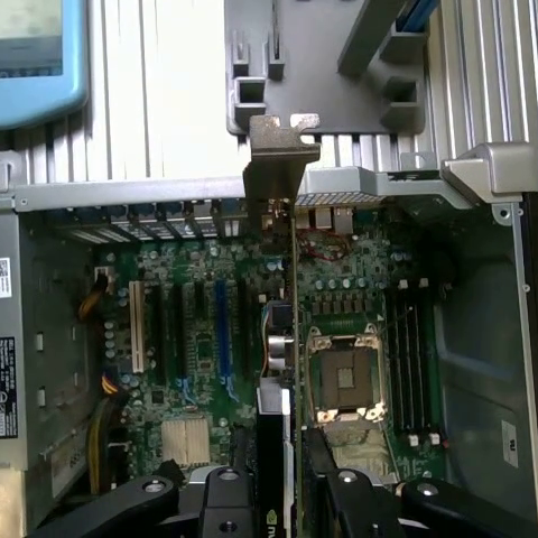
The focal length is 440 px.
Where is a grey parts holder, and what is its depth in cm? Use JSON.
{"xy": [331, 58], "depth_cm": 45.8}
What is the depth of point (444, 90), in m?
0.467
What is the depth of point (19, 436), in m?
0.277
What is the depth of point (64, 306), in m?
0.355
